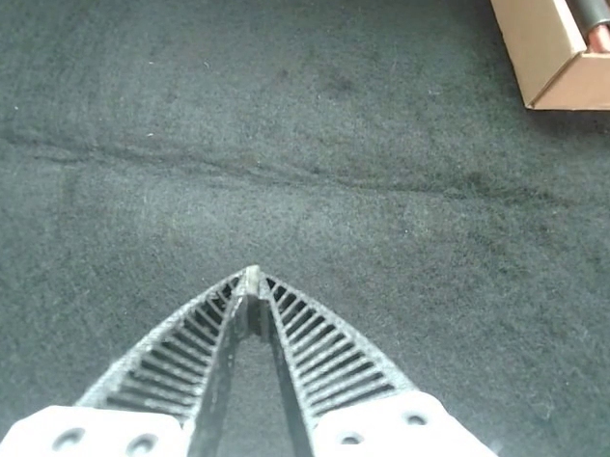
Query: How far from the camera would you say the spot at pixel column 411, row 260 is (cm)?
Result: 18.6cm
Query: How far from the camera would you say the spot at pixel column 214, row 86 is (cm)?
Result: 20.6cm
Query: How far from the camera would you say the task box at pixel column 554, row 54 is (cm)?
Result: 20.1cm
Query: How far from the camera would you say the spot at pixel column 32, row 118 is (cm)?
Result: 18.8cm
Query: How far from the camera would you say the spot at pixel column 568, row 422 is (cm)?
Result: 17.1cm
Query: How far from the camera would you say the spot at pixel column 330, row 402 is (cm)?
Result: 8.5cm
